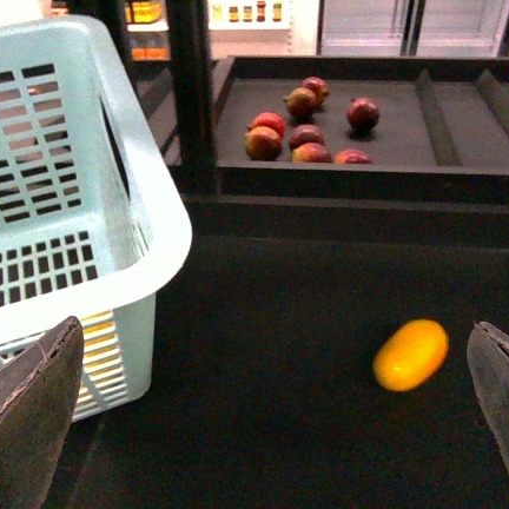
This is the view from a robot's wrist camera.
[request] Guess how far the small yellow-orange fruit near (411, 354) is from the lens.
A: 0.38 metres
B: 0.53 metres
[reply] B
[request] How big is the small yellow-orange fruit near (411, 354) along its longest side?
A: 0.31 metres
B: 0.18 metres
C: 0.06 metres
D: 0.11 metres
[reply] D
